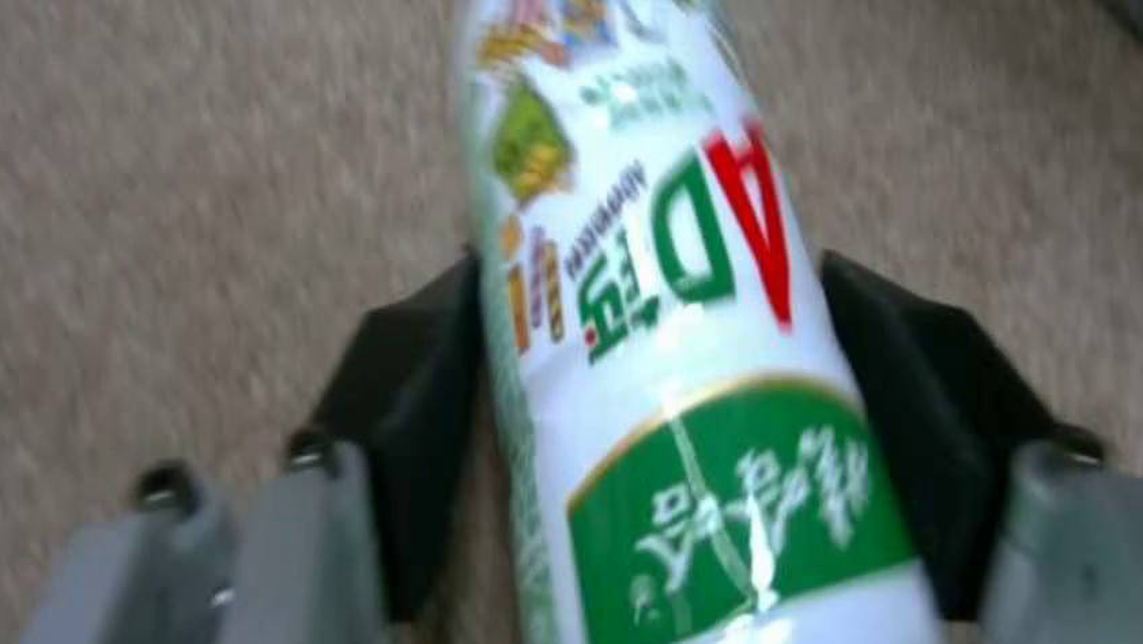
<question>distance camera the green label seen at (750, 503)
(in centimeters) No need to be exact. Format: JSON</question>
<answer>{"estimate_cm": 8}</answer>
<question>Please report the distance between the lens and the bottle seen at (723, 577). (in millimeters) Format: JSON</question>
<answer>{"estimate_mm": 75}</answer>
